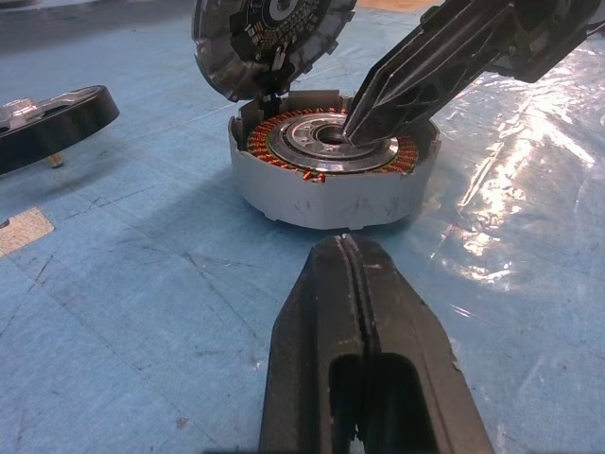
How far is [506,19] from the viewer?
13.3 cm

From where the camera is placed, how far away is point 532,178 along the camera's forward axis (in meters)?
0.196

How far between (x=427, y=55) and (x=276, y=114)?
7.9 centimetres

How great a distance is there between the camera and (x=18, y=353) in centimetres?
10.9

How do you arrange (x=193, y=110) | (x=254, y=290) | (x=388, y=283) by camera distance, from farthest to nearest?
(x=193, y=110)
(x=254, y=290)
(x=388, y=283)

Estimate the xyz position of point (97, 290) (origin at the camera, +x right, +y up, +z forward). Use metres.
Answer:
(-0.072, -0.022, 0.129)

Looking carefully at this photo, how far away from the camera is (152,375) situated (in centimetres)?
10.5

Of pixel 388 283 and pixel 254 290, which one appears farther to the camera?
pixel 254 290

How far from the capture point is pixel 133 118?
0.247 meters

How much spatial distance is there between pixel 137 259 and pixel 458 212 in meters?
0.140

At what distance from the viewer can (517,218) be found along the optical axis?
16.8 cm

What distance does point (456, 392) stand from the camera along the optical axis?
5.7cm

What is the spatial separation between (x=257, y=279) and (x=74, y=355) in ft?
0.200

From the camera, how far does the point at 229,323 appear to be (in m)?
0.119

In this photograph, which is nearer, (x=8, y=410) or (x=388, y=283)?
(x=388, y=283)

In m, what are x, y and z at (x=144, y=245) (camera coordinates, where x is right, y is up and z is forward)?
(-0.064, -0.006, 0.149)

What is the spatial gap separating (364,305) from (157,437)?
0.214 feet

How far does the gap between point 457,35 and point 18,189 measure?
0.209 metres

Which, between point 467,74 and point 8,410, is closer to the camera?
point 8,410

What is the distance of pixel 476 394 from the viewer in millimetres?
103

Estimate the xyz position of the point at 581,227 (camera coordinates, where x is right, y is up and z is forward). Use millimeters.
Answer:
(125, 1, 164)

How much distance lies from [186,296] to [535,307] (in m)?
0.121

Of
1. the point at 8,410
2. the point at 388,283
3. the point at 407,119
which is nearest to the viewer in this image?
the point at 388,283
